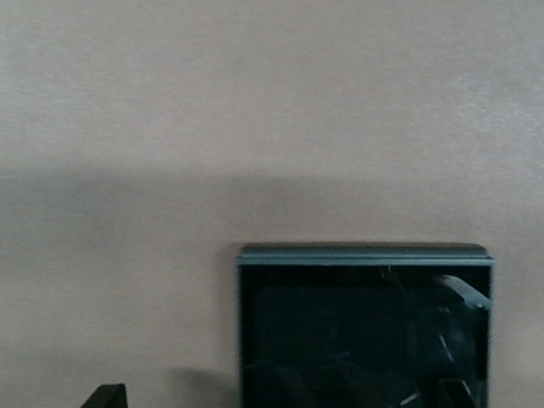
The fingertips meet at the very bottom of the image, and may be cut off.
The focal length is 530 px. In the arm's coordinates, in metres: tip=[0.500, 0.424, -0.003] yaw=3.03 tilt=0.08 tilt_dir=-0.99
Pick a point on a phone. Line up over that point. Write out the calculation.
Phone: pixel (362, 382)
Where the gripper would land: (283, 392)
Error right in the image ≈ 0.024 m
Error up in the image ≈ 0.010 m
Image right, in the arm's axes = (cos(yaw), sin(yaw)) = (cos(3.03), sin(3.03)) = (-0.994, 0.111)
Image up, in the arm's axes = (-sin(yaw), cos(yaw)) = (-0.111, -0.994)
Move = error right · image right + error up · image up = 0.024 · (-0.994, 0.111) + 0.010 · (-0.111, -0.994) = (-0.025, -0.007) m
New position = tip + move = (0.500, 0.424) + (-0.025, -0.007) = (0.475, 0.417) m
Distance to move = √((-0.025)² + (-0.007)²) = 0.026 m
Lined up to begin with (within 0.02 m)? 0.026 ≥ 0.02, so no
